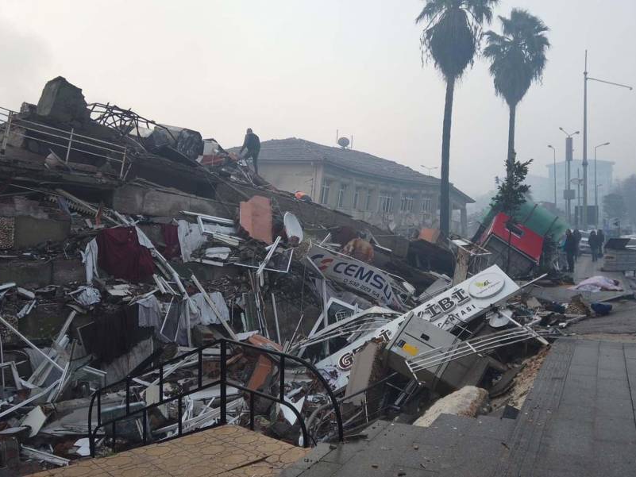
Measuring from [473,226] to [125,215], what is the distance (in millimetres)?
44572

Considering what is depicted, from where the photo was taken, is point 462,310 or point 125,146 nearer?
point 462,310

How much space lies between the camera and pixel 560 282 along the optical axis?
1895 cm

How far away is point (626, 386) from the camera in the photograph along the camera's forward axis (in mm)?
5992

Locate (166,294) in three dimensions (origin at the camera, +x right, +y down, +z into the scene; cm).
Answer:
(-351, 131, 1299)

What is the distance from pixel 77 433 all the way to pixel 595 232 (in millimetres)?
32040

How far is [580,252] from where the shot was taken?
34.8 meters

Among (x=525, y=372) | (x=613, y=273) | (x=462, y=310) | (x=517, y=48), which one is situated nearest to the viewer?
(x=525, y=372)

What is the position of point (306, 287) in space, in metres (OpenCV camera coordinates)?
(-0.30, 1.36, 15.42)

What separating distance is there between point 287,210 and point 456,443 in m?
15.7

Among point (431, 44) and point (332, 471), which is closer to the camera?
point (332, 471)

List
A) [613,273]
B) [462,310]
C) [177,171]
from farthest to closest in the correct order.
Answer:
[613,273]
[177,171]
[462,310]

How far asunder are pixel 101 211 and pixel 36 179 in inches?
65.8

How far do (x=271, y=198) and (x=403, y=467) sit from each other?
1561cm

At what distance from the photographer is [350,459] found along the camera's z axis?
4334 mm

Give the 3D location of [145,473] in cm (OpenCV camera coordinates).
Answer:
(-149, 203, 486)

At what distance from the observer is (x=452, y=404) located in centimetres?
617

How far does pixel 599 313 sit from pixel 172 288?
9504 mm

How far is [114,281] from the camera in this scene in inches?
508

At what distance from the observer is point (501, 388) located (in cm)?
745

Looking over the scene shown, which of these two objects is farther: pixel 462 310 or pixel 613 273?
pixel 613 273

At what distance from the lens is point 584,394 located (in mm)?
5775

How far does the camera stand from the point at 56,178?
14314mm
